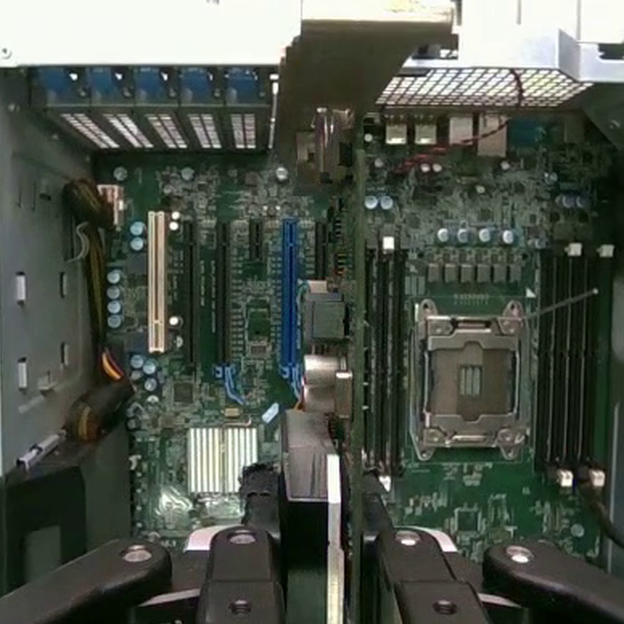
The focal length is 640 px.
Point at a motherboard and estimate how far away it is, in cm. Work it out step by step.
Position in the image: (481, 279)
Edge pixels: (117, 341), (607, 334)
Apparent span = √((607 - 117)² + (341 - 334)²) = 490 px
True span ≈ 31.3 cm
Depth = focal length · true span / apparent span = 640 · 31.3 / 490 = 40.9 cm
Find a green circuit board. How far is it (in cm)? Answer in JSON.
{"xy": [203, 415], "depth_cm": 40.0}
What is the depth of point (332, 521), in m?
0.119
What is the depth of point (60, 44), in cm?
24.4
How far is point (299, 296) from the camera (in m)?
0.393
